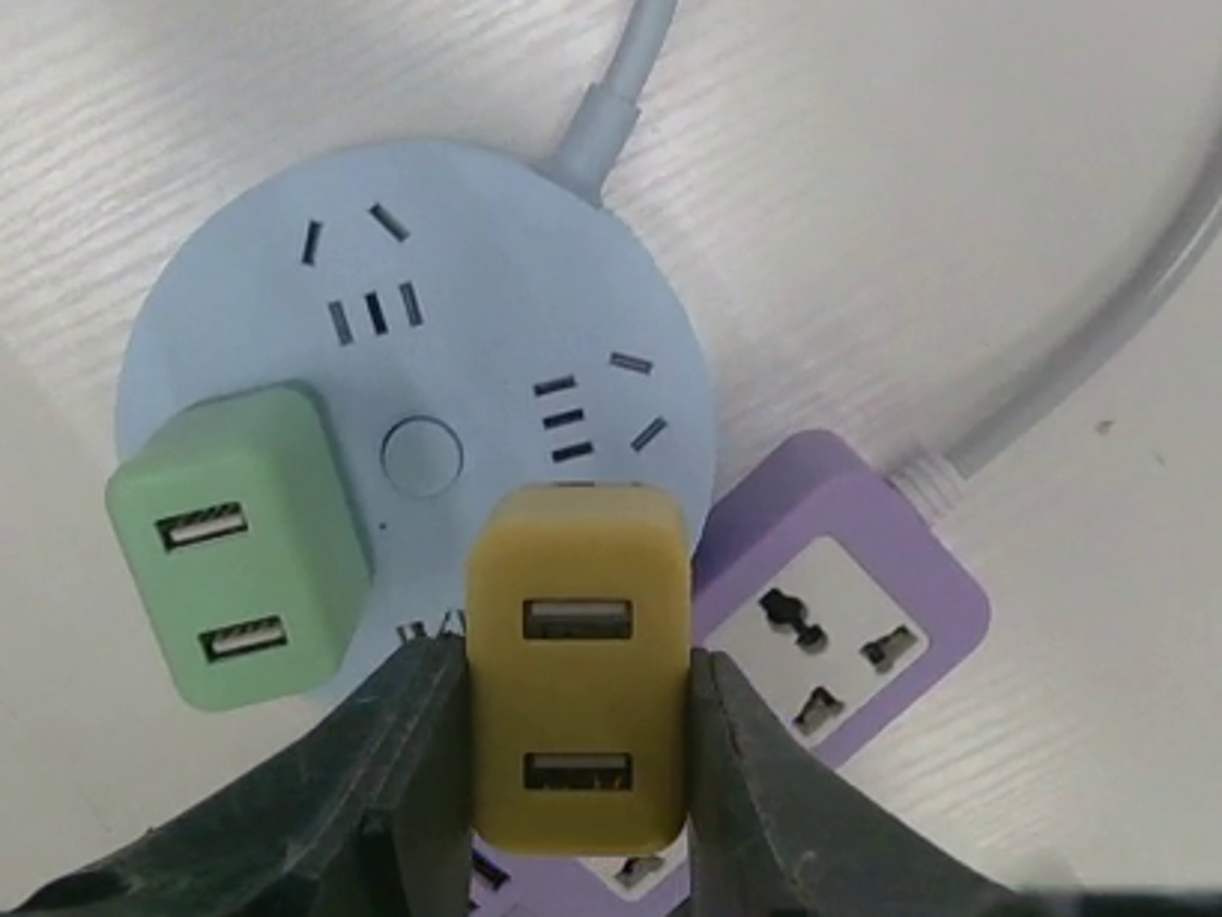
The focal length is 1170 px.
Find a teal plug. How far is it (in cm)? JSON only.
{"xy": [231, 512], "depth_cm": 16.6}
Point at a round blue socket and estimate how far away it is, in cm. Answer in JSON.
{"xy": [482, 333], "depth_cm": 20.5}
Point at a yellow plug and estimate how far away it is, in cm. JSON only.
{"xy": [578, 569], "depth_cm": 13.5}
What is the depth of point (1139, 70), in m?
0.23
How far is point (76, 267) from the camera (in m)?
0.22
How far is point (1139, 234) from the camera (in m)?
0.24
